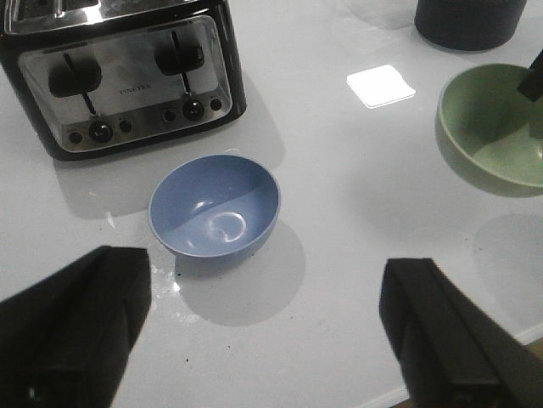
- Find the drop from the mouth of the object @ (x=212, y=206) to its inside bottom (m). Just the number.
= 0.050
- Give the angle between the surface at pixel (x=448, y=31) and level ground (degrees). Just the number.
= 88
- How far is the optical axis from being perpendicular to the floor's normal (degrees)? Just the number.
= 51
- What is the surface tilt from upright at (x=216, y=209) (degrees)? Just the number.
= 80
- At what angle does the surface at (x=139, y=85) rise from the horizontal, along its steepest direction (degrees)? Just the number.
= 90
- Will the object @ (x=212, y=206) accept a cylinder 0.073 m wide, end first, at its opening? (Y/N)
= Y
